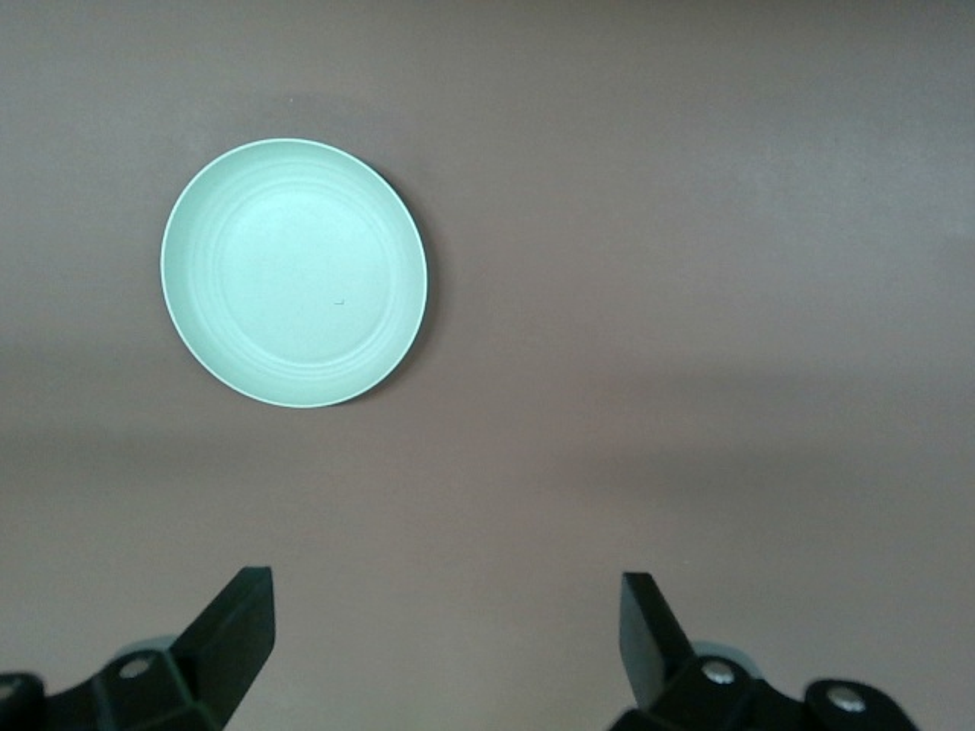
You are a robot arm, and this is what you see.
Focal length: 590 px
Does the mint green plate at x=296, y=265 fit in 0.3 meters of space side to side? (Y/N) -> Y
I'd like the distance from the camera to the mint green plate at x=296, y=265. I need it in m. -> approximately 0.514 meters
